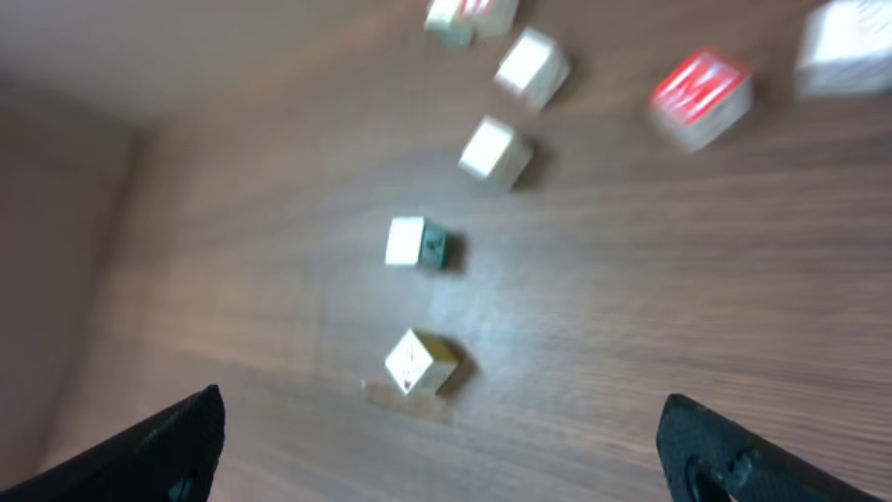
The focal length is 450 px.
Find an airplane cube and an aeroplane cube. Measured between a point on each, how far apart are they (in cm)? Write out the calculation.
Airplane cube: at (701, 99), depth ~ 22.2 cm
Aeroplane cube: at (534, 69), depth ~ 29.3 cm
Gap across the image ~ 8.1 cm
Depth gap = 29.3 - 22.2 = 7.1 cm
Distance = sqrt(gap across the image**2 + depth gap**2) = sqrt(8.1**2 + 7.1**2) = 10.8 cm
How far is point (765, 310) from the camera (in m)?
0.210
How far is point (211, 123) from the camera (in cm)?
65.3
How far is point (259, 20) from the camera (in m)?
0.523
